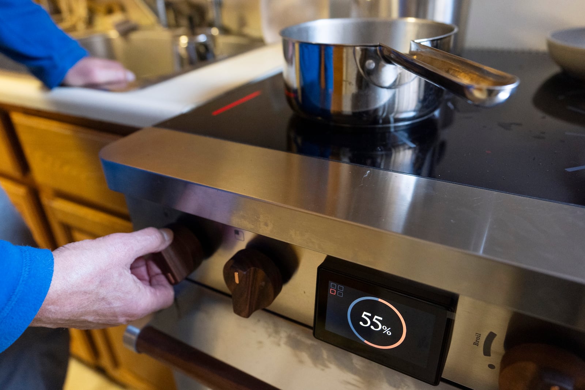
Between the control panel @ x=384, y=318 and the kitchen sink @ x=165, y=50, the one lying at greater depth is the kitchen sink.
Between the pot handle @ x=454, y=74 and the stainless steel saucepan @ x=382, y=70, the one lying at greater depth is the stainless steel saucepan.
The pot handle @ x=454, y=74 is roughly 3.1 cm across.
